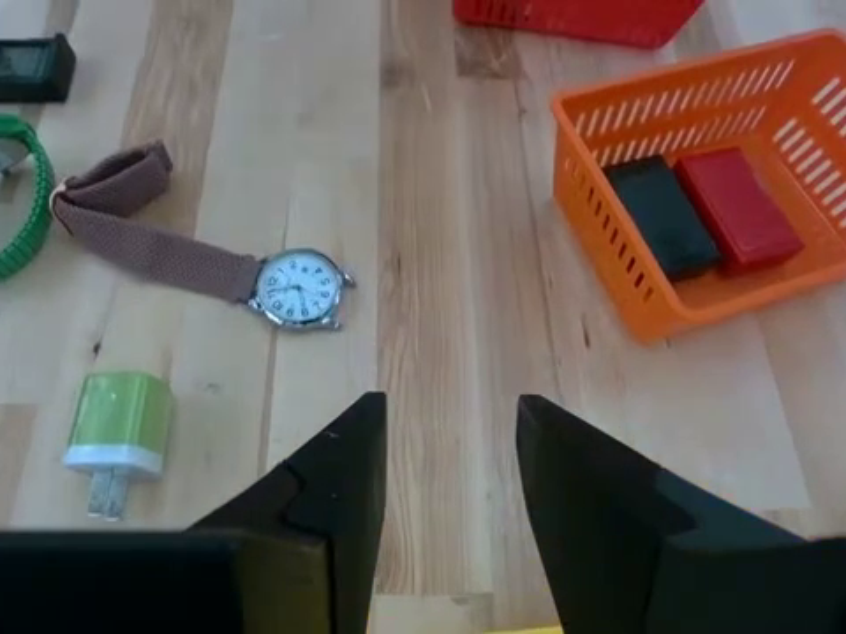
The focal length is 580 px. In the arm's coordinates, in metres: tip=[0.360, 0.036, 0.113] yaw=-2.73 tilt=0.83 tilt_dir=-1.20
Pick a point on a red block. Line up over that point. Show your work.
Red block: pixel (741, 213)
Going straight down, the gripper lands at: (414, 516)
Offset right in the picture: about 0.153 m
Offset up in the picture: about 0.132 m
Picture right, in the arm's axes = (cos(yaw), sin(yaw)) = (cos(-2.73), sin(-2.73)) = (-0.916, -0.400)
Picture up, in the arm's axes = (-sin(yaw), cos(yaw)) = (0.400, -0.916)
Move = offset right * picture right + offset up * picture up = 0.153 * (-0.916, -0.400) + 0.132 * (0.400, -0.916) = (-0.087, -0.182) m
Target = tip + move = (0.360, 0.036) + (-0.087, -0.182) = (0.273, -0.146) m
Distance to move = sqrt((-0.087)^2 + (-0.182)^2) = 0.202 m
Lined up already (within 0.02 m)? 0.202 >= 0.02, so no
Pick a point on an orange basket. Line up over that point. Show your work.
Orange basket: pixel (792, 99)
Going straight down, the gripper lands at: (414, 516)
Offset right in the picture: about 0.190 m
Offset up in the picture: about 0.195 m
Picture right, in the arm's axes = (cos(yaw), sin(yaw)) = (cos(-2.73), sin(-2.73)) = (-0.916, -0.400)
Picture up, in the arm's axes = (-sin(yaw), cos(yaw)) = (0.400, -0.916)
Move = offset right * picture right + offset up * picture up = 0.190 * (-0.916, -0.400) + 0.195 * (0.400, -0.916) = (-0.096, -0.255) m
Target = tip + move = (0.360, 0.036) + (-0.096, -0.255) = (0.264, -0.219) m
Distance to move = sqrt((-0.096)^2 + (-0.255)^2) = 0.272 m
Lined up already (within 0.02 m)? 0.272 >= 0.02, so no
